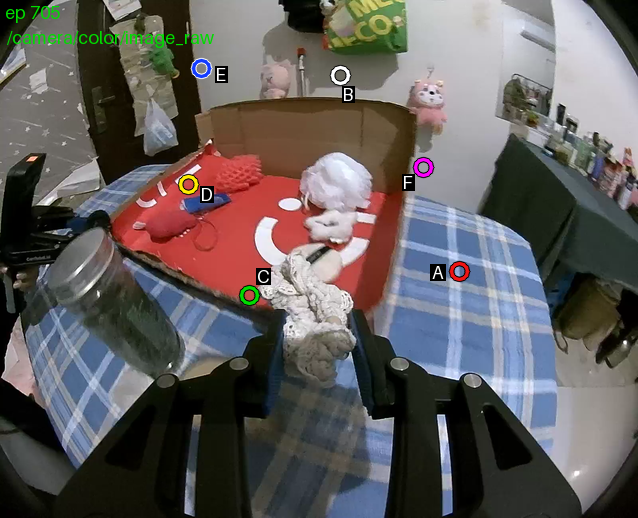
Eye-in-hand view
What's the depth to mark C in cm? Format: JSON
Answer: {"result_cm": 22.6}
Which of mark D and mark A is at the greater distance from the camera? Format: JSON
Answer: {"result": "mark D"}
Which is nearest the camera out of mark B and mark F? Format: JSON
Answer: {"result": "mark B"}
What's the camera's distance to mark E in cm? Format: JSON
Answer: {"result_cm": 114.5}
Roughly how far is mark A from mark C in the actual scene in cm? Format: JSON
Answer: {"result_cm": 22.3}
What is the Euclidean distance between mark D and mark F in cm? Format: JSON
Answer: {"result_cm": 111.9}
